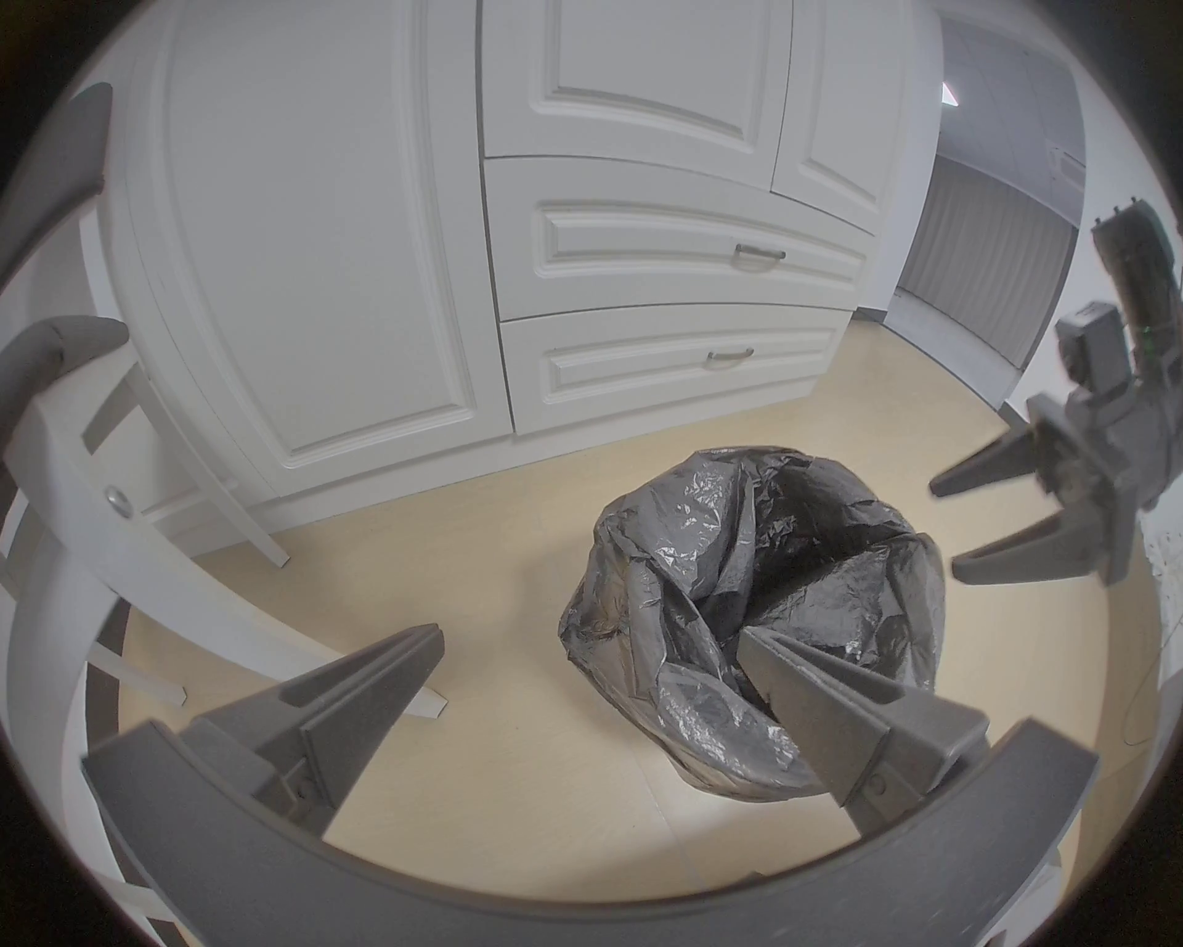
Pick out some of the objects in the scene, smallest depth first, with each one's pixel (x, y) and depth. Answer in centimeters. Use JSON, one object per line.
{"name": "white cabinet", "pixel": [566, 233], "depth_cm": 30.9}
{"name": "white cabinet", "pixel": [569, 368], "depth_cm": 44.4}

